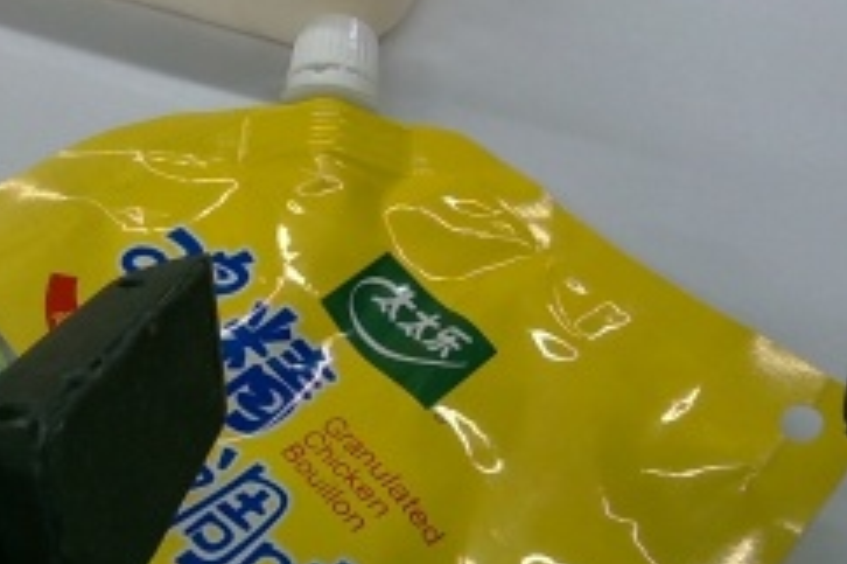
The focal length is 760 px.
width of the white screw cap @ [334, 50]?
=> About 1.8 centimetres.
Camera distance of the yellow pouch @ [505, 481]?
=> About 13.2 centimetres.
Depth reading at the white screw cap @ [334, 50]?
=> About 16.7 centimetres.
